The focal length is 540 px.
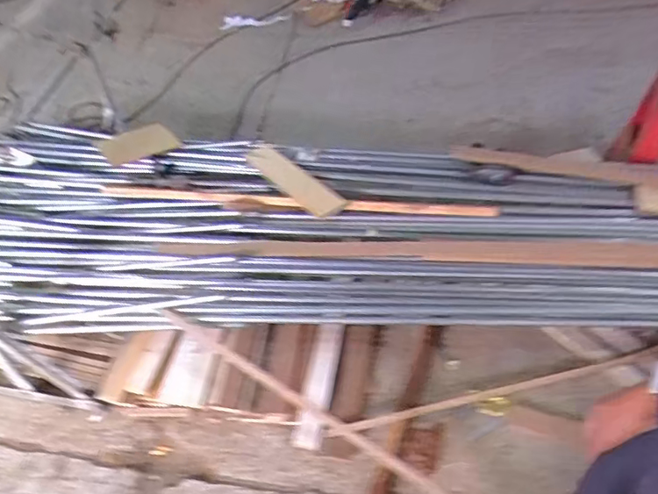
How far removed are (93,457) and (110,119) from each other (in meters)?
1.23

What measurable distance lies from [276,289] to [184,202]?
0.45 meters

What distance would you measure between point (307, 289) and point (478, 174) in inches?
26.18

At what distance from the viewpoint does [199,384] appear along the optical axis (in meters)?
1.62

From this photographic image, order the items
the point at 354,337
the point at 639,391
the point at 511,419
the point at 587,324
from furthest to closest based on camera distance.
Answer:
1. the point at 354,337
2. the point at 511,419
3. the point at 587,324
4. the point at 639,391

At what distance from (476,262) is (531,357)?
0.42 metres

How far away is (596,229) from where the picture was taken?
1.58 meters

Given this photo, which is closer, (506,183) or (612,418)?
(612,418)

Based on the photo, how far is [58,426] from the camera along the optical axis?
1.59 meters

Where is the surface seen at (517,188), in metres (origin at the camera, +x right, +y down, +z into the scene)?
(0.569, -0.179, 1.686)

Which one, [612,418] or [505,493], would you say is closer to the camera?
[612,418]

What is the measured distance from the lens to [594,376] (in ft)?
5.31

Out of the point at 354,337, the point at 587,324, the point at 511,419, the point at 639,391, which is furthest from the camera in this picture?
the point at 354,337

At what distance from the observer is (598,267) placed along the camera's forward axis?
4.931 ft

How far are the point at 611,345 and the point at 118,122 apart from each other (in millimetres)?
1865

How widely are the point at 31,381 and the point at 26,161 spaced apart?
80.5cm

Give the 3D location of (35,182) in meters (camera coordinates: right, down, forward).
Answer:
(-1.053, -0.230, 1.858)

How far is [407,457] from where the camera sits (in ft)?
4.90

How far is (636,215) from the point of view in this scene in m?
1.60

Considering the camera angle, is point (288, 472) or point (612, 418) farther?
point (288, 472)

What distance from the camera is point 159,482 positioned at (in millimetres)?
1485

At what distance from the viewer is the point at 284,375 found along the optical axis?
5.514 ft

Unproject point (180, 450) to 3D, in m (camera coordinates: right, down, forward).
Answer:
(-0.443, 0.603, 1.564)
